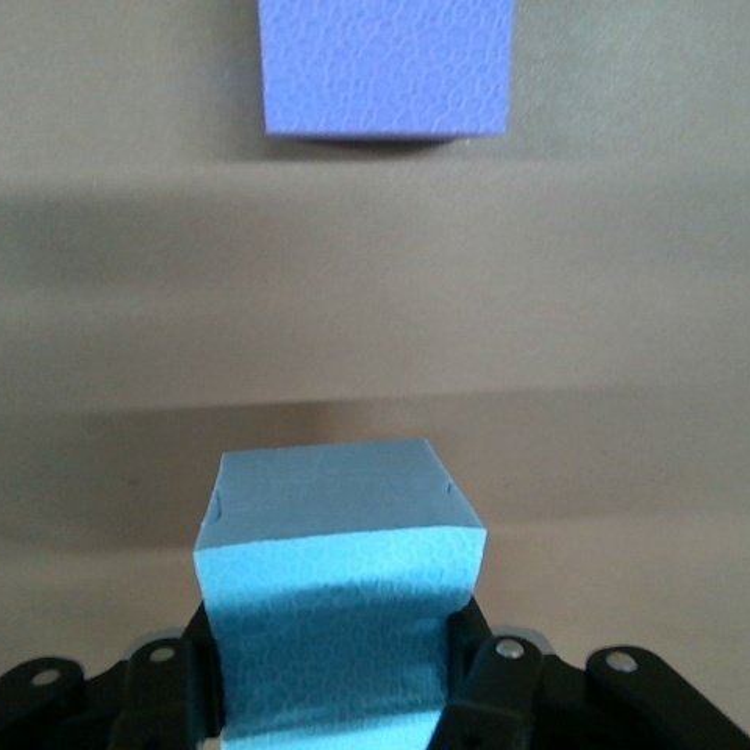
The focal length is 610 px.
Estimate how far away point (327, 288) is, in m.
0.217
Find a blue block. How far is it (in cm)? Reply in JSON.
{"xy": [353, 69], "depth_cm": 14.0}
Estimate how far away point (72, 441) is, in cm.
22.7
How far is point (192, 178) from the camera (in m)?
0.200
